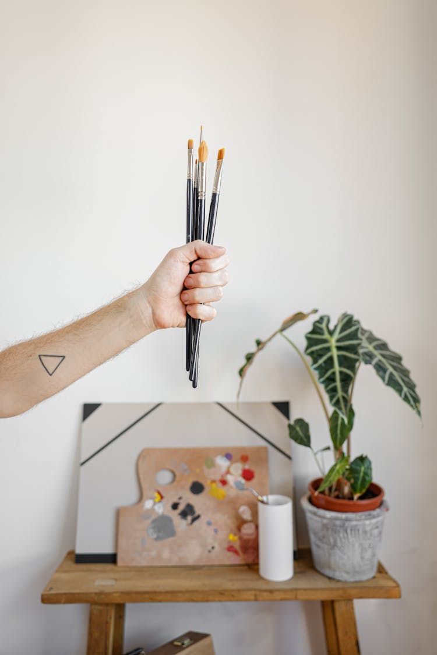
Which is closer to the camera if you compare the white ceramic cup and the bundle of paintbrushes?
bundle of paintbrushes
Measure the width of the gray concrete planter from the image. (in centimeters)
16
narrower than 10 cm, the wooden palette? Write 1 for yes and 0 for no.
0
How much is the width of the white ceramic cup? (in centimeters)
6
